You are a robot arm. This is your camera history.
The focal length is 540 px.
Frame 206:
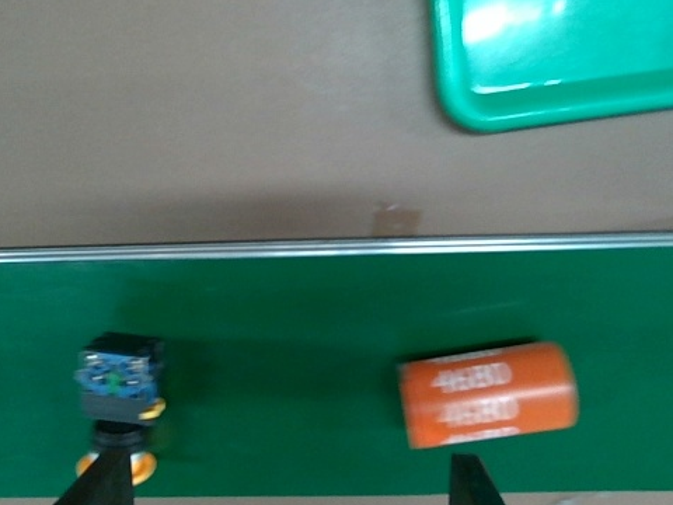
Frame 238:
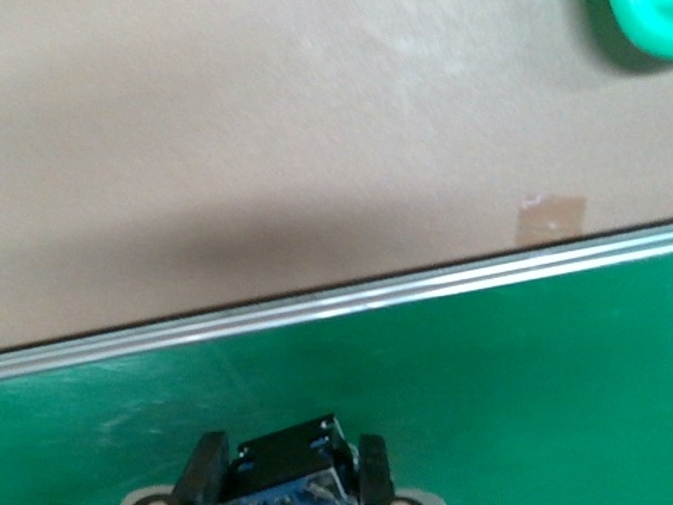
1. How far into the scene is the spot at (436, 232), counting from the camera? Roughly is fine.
0.25 m.
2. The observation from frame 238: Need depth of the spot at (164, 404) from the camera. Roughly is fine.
0.19 m.
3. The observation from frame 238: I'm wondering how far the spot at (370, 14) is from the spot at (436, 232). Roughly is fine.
0.10 m.
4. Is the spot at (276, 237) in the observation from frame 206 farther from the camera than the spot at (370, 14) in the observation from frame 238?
Yes.
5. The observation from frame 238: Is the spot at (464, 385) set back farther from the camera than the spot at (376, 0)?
No.
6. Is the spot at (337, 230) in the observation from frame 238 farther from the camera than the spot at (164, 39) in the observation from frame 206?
No.
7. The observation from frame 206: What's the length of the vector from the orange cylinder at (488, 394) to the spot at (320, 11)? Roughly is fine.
0.23 m.
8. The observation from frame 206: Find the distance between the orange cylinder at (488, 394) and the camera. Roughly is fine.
0.27 m.
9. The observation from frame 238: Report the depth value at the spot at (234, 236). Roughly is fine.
0.25 m.
